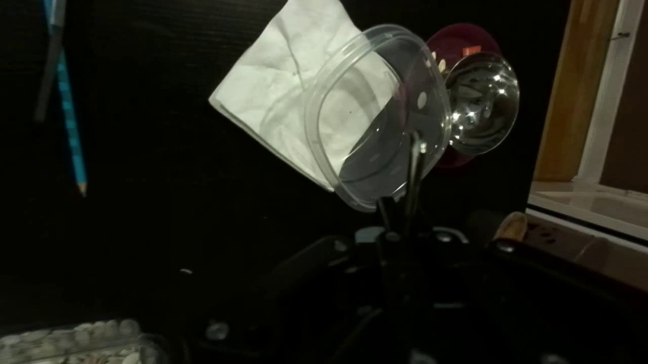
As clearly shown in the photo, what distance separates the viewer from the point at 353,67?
16.49 inches

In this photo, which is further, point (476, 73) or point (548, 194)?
point (548, 194)

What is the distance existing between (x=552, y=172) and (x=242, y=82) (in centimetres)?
190.0

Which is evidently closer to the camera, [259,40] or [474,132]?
[259,40]

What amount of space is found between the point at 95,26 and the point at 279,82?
6.39 inches

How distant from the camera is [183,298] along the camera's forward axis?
39.8cm

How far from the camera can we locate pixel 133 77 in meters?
0.324

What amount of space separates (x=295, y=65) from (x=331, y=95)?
5.3 cm

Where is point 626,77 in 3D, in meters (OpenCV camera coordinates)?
(1.395, -0.492, 1.727)

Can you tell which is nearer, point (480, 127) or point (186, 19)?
point (186, 19)

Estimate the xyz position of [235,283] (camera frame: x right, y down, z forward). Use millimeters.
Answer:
(-104, 115, 423)

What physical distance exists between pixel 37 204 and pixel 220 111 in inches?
6.85

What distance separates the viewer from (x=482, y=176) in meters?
0.576

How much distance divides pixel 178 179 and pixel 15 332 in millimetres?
194

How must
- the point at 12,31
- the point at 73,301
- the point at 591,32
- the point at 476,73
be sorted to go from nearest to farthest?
the point at 12,31, the point at 73,301, the point at 476,73, the point at 591,32

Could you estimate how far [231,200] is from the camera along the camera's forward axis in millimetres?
396

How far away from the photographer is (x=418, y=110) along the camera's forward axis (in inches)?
17.13

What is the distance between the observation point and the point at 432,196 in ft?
1.762

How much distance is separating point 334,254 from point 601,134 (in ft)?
7.236

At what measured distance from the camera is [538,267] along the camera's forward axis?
0.357 ft

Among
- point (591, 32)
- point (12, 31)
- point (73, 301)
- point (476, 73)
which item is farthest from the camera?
point (591, 32)

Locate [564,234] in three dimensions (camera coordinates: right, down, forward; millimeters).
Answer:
(305, 66, 476)

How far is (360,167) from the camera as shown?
1.442ft
